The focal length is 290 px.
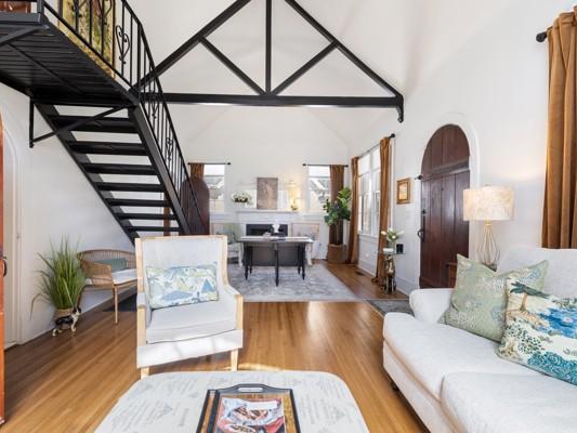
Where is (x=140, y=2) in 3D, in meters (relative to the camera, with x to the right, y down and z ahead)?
(-1.85, -2.66, 3.59)

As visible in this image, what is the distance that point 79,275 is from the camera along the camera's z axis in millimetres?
3040

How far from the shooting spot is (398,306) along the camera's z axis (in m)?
3.83

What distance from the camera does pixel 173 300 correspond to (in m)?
2.32

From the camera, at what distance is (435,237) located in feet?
12.5

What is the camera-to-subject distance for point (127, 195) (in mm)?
4464

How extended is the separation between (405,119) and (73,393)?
5.06 meters

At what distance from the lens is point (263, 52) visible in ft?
18.3

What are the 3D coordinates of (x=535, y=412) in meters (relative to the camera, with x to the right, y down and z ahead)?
(0.89, 0.71, 1.09)

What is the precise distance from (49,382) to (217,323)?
1261 mm

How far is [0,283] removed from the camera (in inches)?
61.6

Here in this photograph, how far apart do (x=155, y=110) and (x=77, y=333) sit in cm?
258

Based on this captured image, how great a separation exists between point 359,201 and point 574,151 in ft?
17.0

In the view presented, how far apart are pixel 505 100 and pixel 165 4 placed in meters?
4.12

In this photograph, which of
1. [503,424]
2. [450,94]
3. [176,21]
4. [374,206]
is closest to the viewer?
[503,424]

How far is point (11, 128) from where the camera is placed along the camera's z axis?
250 centimetres

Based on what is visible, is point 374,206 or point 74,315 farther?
point 374,206

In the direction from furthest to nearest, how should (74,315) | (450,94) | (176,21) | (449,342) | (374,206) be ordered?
1. (374,206)
2. (176,21)
3. (450,94)
4. (74,315)
5. (449,342)

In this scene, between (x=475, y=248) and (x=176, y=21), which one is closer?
(x=475, y=248)

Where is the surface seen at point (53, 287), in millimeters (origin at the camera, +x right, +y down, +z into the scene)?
(-2340, 706, 2845)

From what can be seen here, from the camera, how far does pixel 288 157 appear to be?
25.5 feet

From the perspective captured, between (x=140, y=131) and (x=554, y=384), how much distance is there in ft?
11.3

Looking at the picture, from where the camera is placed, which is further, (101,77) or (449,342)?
(101,77)
